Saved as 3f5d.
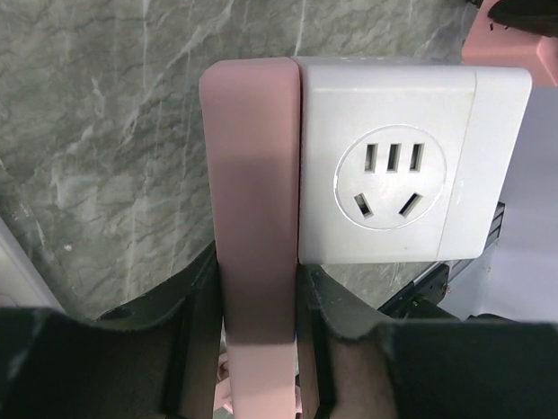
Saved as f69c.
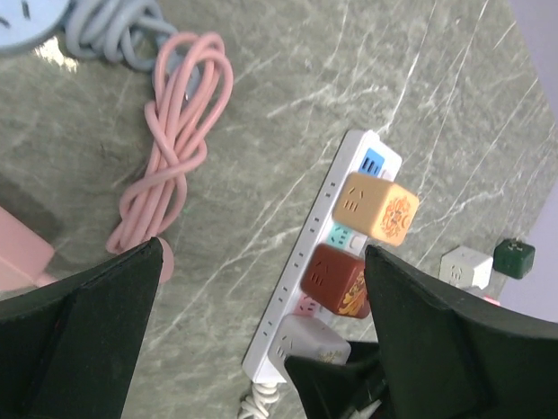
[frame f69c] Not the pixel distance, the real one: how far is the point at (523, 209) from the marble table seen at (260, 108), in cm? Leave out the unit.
71.2
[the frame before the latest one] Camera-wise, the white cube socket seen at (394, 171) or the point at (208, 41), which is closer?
white cube socket seen at (394, 171)
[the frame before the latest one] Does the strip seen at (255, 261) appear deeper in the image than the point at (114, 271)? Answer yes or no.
no
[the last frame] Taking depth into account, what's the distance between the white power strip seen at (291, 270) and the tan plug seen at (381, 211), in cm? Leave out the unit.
12.0
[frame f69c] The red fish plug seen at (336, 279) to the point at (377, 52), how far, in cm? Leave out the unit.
25.1
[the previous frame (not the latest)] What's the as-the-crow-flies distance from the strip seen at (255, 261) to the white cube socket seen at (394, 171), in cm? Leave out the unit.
4.9
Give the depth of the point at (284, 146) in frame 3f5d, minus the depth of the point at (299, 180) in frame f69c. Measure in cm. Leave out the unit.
-28.3
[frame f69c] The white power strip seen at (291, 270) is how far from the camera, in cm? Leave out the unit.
38.9
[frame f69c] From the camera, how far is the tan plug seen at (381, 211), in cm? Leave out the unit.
33.1
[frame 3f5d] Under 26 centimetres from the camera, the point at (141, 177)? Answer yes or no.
yes
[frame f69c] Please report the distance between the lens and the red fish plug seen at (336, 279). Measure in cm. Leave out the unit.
34.2
